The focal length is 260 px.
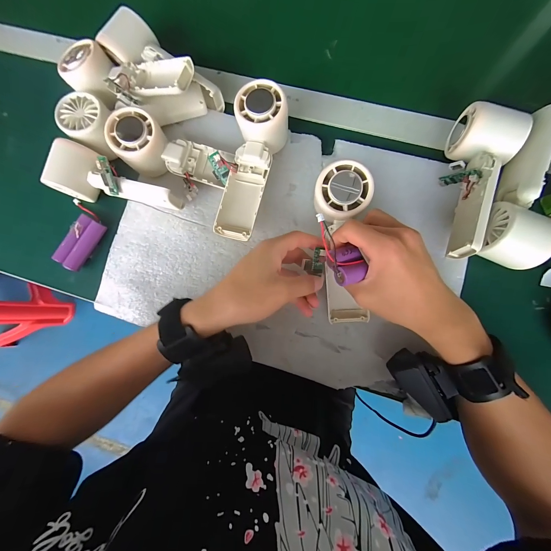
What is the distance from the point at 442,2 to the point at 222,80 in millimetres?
679

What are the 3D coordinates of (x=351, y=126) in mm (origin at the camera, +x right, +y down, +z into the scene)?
(96, -188, 326)

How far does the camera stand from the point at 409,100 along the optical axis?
75.0cm

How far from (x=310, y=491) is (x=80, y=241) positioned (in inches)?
14.39

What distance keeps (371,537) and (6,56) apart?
70.3 centimetres

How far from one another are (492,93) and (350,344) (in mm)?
749

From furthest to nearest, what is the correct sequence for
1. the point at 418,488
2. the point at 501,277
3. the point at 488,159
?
the point at 418,488 > the point at 501,277 > the point at 488,159

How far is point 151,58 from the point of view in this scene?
30.9cm

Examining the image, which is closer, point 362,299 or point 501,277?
point 362,299

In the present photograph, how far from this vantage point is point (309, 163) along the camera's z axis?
1.032 ft

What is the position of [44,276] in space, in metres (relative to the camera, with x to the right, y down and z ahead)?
(-0.308, 0.001, 0.345)

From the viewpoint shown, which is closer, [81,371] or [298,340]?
[81,371]

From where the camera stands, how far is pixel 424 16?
2.164 ft

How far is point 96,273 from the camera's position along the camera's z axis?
327 mm

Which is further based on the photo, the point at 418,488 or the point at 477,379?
the point at 418,488

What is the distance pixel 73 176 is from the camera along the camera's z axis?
1.005 feet

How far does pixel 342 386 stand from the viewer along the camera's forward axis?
11.14 inches

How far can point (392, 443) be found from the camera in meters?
0.997

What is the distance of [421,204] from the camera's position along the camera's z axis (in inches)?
11.96

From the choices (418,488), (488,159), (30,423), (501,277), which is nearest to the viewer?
(30,423)

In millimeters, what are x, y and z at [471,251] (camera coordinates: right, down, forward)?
(190, -23, 251)

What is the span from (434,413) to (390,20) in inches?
37.56

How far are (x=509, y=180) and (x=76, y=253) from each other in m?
0.493
